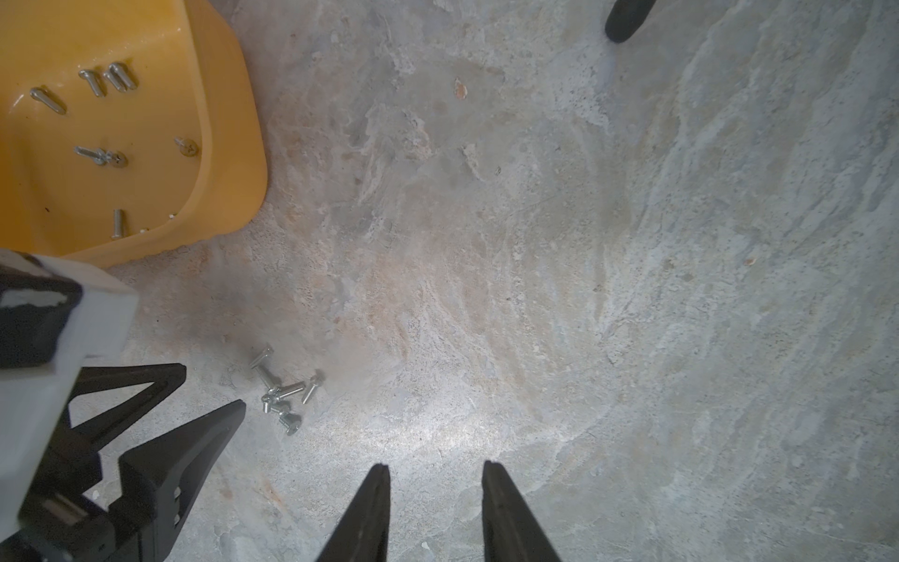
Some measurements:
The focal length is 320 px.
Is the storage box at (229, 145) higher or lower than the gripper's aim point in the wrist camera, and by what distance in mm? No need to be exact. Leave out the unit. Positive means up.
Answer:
+80
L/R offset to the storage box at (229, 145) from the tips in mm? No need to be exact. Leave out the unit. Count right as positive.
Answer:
-121
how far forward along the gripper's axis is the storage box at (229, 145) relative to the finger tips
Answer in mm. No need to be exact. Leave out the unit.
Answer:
135
